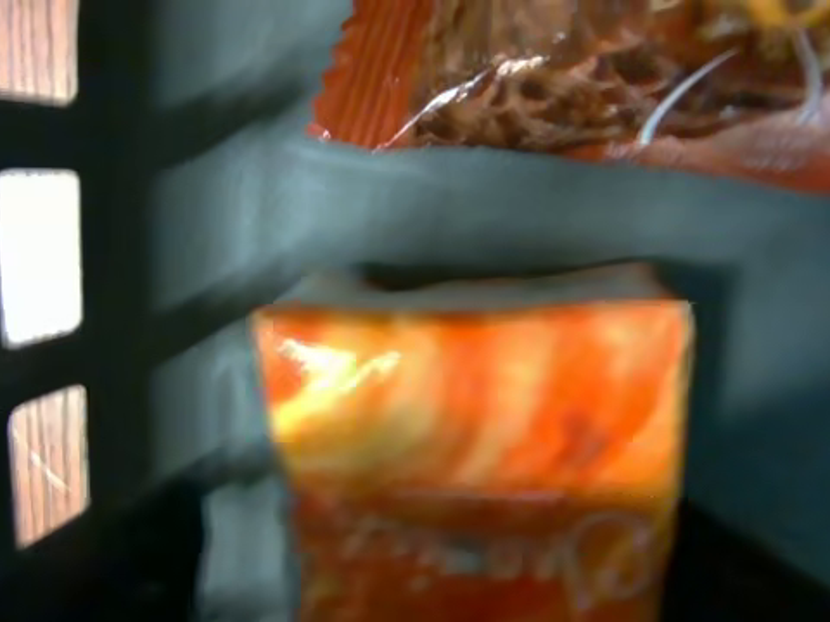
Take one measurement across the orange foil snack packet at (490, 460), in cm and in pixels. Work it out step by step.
True size ≈ 5.1 cm
Edge pixels: (284, 460), (680, 460)
Size in the image = 680 - 284 = 396 px
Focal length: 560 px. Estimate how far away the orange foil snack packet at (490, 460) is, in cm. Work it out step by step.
Distance = focal length · true size / size in the image = 560 · 5.1 / 396 = 7.2 cm
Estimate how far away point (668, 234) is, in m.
0.083
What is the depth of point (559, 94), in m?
0.068
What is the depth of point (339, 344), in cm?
6.9
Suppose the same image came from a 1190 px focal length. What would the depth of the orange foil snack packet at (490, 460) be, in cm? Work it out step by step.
Distance = focal length · true size / size in the image = 1190 · 5.1 / 396 = 15.3 cm
